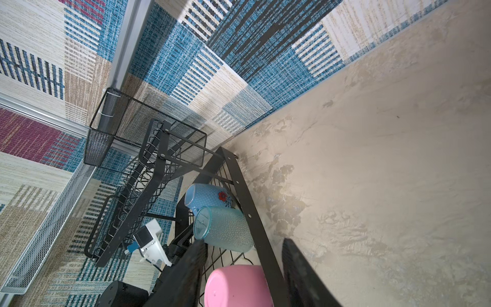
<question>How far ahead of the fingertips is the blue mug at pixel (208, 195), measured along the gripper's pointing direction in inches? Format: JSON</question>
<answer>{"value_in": 11.1}</answer>
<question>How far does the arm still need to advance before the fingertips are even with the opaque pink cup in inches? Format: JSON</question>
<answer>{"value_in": 3.1}</answer>
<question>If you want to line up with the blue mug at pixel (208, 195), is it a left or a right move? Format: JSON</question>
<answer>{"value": "left"}</answer>
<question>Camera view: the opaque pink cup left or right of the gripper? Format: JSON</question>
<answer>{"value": "left"}</answer>
